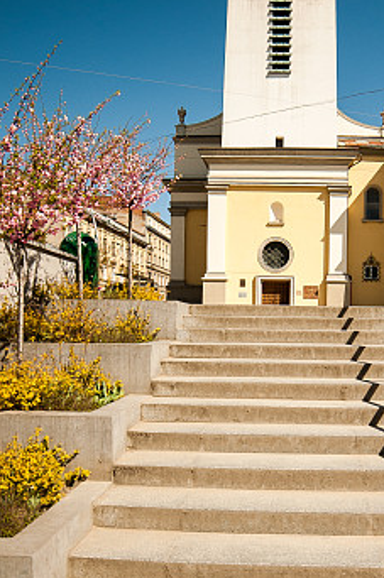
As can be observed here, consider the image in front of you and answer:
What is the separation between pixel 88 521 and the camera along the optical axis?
4039 mm

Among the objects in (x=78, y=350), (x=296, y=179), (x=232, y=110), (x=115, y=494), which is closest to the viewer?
(x=115, y=494)

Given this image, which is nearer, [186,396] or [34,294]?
[186,396]

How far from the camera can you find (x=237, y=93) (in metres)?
25.1

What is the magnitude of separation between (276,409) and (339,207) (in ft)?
54.7

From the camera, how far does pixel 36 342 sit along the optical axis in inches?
282

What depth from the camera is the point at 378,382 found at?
6.19m

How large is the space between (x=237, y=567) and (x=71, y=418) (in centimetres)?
209

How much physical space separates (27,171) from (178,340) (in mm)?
2811

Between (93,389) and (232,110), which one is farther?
(232,110)

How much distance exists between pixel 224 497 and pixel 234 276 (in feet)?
57.6

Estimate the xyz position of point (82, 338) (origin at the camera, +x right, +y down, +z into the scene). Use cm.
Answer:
(-131, 65, 710)

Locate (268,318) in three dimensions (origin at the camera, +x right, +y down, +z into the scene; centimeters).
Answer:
(123, 49, 876)

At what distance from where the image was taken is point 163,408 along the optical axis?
570 cm

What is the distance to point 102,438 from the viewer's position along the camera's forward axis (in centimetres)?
476

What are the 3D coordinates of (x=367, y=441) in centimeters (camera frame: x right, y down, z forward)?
(162, 141, 484)

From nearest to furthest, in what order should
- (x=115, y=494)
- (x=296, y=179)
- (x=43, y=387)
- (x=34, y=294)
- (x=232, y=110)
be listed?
(x=115, y=494) → (x=43, y=387) → (x=34, y=294) → (x=296, y=179) → (x=232, y=110)

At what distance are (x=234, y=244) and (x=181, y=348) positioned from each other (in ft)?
47.1

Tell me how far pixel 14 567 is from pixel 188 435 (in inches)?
87.4

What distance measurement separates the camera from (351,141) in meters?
31.2

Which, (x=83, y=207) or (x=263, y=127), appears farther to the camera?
(x=263, y=127)

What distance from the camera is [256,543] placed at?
371 cm

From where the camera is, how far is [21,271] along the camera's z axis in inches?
264
